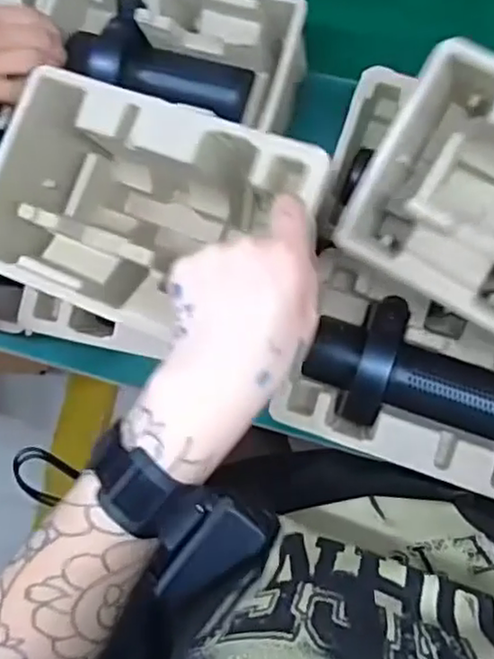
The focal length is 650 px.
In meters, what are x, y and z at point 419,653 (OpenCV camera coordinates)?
(0.065, 0.119, 0.247)

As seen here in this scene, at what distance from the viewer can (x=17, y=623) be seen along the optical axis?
1.087ft

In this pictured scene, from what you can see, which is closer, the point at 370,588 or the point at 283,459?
the point at 370,588

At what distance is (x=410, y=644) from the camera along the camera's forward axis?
251mm

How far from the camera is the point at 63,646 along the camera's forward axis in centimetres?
33.2

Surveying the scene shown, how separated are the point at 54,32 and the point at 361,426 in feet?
1.383

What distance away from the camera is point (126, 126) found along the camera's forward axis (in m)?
0.427

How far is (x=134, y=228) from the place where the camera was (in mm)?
497

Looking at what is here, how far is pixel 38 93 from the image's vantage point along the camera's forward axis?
17.90 inches

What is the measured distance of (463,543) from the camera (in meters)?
0.358

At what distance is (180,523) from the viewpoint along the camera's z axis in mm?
342

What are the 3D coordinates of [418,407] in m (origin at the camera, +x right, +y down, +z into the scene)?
(0.142, 0.064, 0.533)

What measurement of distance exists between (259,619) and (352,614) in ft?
0.118

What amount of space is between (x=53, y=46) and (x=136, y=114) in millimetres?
184

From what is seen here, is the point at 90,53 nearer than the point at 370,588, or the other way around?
the point at 370,588

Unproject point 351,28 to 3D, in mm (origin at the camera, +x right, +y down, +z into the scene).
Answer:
(114, -326, 679)

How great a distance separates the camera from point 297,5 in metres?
0.512

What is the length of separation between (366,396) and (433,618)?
0.266 meters

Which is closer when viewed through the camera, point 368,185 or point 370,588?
point 370,588

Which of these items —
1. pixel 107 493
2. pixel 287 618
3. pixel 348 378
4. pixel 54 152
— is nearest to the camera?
pixel 287 618

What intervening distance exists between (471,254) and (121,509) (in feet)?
0.863

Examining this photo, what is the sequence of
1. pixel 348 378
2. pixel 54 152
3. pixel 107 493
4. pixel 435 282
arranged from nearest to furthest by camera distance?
pixel 107 493
pixel 435 282
pixel 54 152
pixel 348 378

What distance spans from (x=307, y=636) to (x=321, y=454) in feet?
0.914
